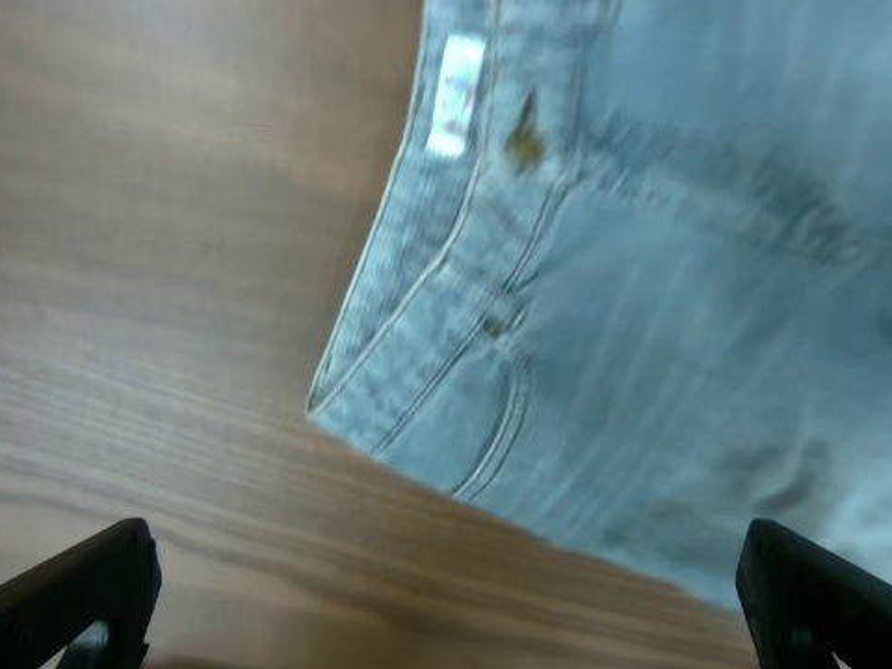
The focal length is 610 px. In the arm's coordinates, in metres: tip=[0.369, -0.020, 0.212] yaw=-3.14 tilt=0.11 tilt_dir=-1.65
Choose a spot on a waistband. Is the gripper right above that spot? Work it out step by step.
Waistband: pixel (465, 203)
Going straight down, the gripper lands at: (447, 249)
Offset right in the picture ≈ 0.009 m
Offset up in the picture ≈ 0.024 m
Picture right, in the arm's axes = (cos(yaw), sin(yaw)) = (cos(-3.14), sin(-3.14)) = (-1.000, -0.002)
Picture up, in the arm's axes = (-sin(yaw), cos(yaw)) = (0.002, -1.000)
Move = offset right × picture right + offset up × picture up = 0.009 × (-1.000, -0.002) + 0.024 × (0.002, -1.000) = (-0.009, -0.024) m
Goal = tip + move = (0.369, -0.020) + (-0.009, -0.024) = (0.360, -0.044) m
Distance to move = √((-0.009)² + (-0.024)²) = 0.026 m
Lined up (within 0.02 m)? 0.026 ≥ 0.02, so no
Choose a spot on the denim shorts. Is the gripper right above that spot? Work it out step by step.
Denim shorts: pixel (656, 354)
Going straight down, the gripper lands at: (447, 249)
Offset right in the picture ≈ 0.115 m
Offset up in the picture ≈ -0.057 m
Picture right, in the arm's axes = (cos(yaw), sin(yaw)) = (cos(-3.14), sin(-3.14)) = (-1.000, -0.002)
Picture up, in the arm's axes = (-sin(yaw), cos(yaw)) = (0.002, -1.000)
Move = offset right × picture right + offset up × picture up = 0.115 × (-1.000, -0.002) + (-0.057) × (0.002, -1.000) = (-0.115, 0.057) m
Goal = tip + move = (0.369, -0.020) + (-0.115, 0.057) = (0.254, 0.037) m
Distance to move = √((-0.115)² + 0.057²) = 0.128 m
Lined up (within 0.02 m)? 0.128 ≥ 0.02, so no
